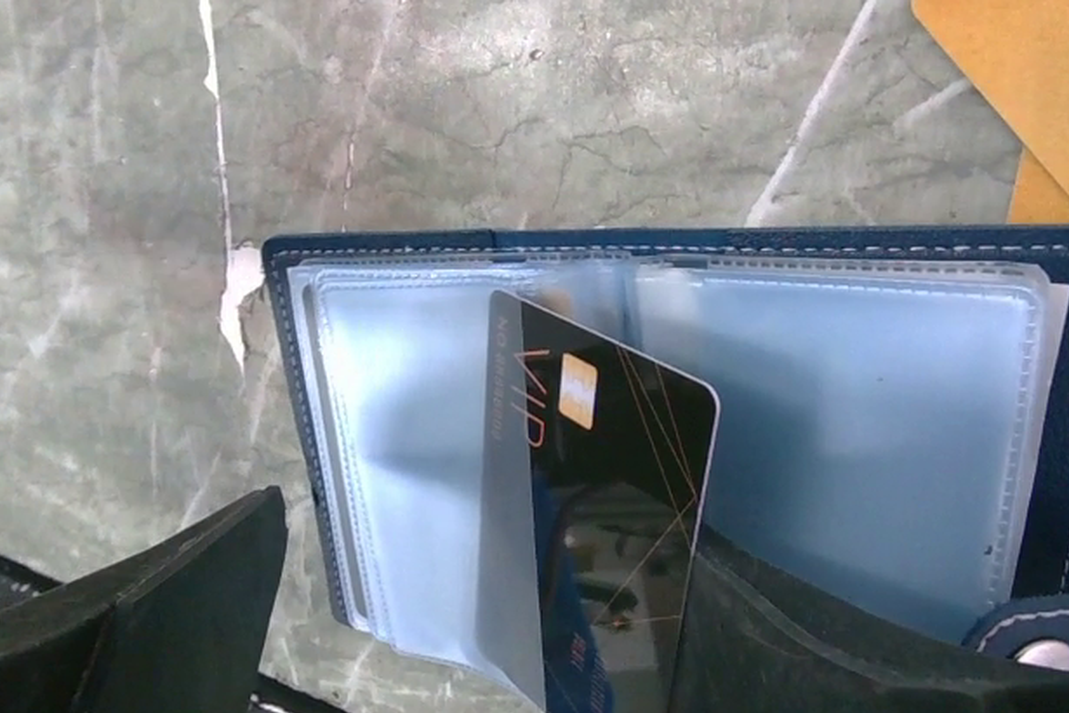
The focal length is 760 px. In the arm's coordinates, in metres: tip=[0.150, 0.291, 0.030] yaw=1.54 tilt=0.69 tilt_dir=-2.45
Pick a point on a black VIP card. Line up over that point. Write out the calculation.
Black VIP card: pixel (604, 421)
Spot straight below the gripper: (482, 487)
Error right in the picture ~ 0.030 m
Error up in the picture ~ 0.025 m
Picture right, in the arm's axes = (cos(yaw), sin(yaw)) = (cos(1.54), sin(1.54)) = (0.031, 1.000)
Picture up, in the arm's axes = (-sin(yaw), cos(yaw)) = (-1.000, 0.031)
Move = error right * picture right + error up * picture up = 0.030 * (0.031, 1.000) + 0.025 * (-1.000, 0.031) = (-0.024, 0.031) m
Goal = tip + move = (0.150, 0.291) + (-0.024, 0.031) = (0.126, 0.322) m
Distance to move = sqrt((-0.024)**2 + 0.031**2) = 0.039 m
Lined up already (within 0.02 m)? 0.039 >= 0.02, so no
